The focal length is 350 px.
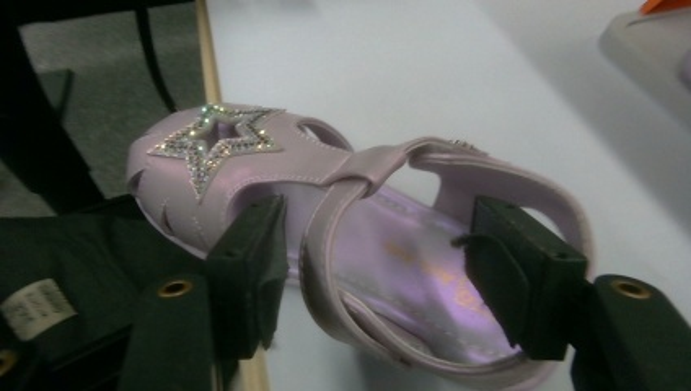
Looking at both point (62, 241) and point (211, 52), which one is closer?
point (211, 52)

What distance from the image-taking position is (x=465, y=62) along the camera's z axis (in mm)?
218

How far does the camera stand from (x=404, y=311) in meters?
0.13

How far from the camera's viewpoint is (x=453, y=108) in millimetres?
197

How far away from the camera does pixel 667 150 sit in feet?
0.58

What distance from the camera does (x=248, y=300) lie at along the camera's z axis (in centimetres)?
6.7

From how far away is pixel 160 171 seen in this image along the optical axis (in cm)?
13.2

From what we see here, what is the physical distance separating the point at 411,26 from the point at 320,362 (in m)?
0.21

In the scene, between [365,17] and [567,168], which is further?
[365,17]

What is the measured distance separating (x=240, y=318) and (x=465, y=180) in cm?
7.4

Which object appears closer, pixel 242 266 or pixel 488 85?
pixel 242 266

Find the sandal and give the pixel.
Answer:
[359, 202]

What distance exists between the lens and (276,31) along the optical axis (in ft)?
0.79

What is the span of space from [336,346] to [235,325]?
7.6 centimetres

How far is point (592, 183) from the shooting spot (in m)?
0.17

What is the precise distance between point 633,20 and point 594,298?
0.792ft

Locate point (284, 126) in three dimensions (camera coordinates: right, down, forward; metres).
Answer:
(-0.020, -0.024, 0.118)

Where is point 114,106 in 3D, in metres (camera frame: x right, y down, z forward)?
(-0.672, -0.264, 1.029)
